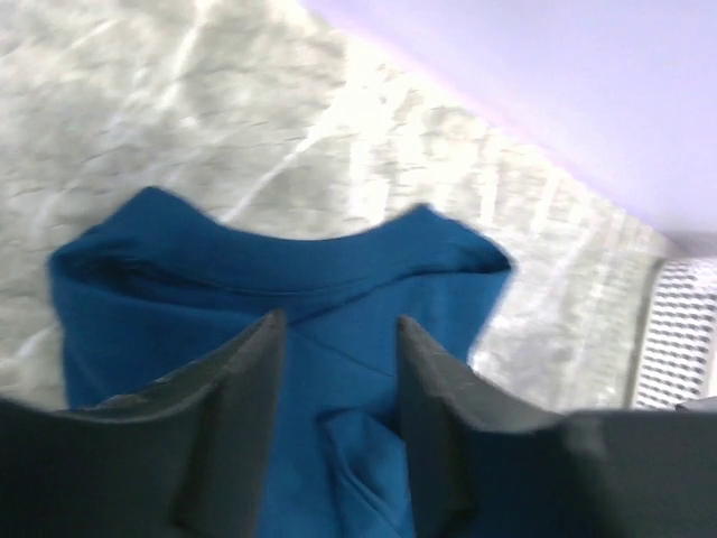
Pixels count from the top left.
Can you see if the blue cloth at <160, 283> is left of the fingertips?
yes
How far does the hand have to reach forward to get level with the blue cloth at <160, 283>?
About 0.017 meters, forward only.
